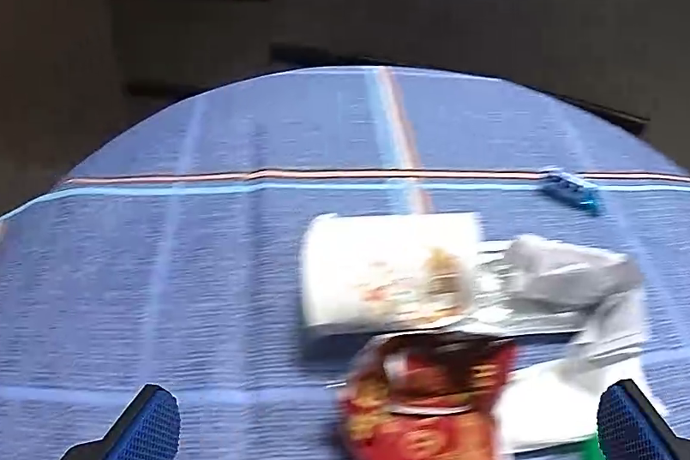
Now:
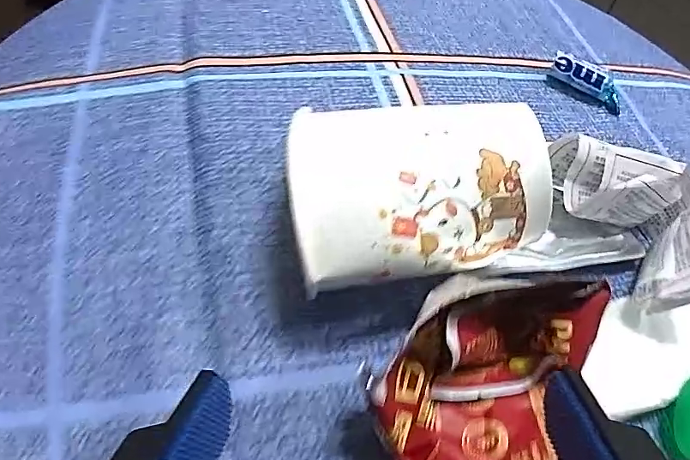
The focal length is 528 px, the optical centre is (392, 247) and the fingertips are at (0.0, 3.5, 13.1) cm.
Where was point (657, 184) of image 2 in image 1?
[590, 271]
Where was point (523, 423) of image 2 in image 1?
[456, 434]
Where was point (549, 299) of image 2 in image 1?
[473, 348]
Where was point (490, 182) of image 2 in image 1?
[436, 268]
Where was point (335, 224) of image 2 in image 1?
[331, 291]
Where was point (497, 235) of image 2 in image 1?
[444, 304]
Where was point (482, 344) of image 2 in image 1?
[422, 375]
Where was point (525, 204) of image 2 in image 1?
[461, 283]
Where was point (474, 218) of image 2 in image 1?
[425, 292]
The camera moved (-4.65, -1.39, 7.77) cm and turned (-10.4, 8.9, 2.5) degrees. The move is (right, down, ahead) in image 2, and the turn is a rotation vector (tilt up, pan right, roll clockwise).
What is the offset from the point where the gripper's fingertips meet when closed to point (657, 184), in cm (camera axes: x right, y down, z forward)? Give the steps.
Match in image 1: (590, 271)
Lens distortion: too large to triangulate
Depth by eye ≈ 19.0 cm
Right of the camera ≈ 10.5 cm
Down from the camera ≈ -2.5 cm
From the fingertips = (right, down, depth) - fingertips = (10.5, -2.5, 19.0) - (0.0, 3.5, 13.1) = (10.5, -6.0, 5.9) cm
If I closed now, would that point be between the fingertips? no
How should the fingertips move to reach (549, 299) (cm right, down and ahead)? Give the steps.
Match in image 1: (473, 348)
Lens distortion: small
Without the rotation = (473, 348) rotated by (10.4, -8.9, -2.5) degrees = (392, 248)
Parallax in x = 392 - 549 = -157 px
Pixels from centre = 392 - 392 = 0 px
Depth = (focal length * move right - pixels from centre * move ahead) / parallax = (528 * (-4.65) - 0 * 7.77) / (-157) = (-2455.2 - 0) / (-157) = -2455.2 / (-157) = 15.6 cm
Right of the camera = (x - centre x) * depth / focal length = (549 - 392) * 15.6 / 528 = 4.6 cm
Down from the camera = (y - centre y) * depth / focal length = (299 - 247) * 15.6 / 528 = 1.5 cm
From the fingertips = (right, down, depth) - fingertips = (4.6, 1.5, 15.6) - (0.0, 3.5, 13.1) = (4.6, -2.0, 2.5) cm
If I closed now, would that point be between the fingertips? no
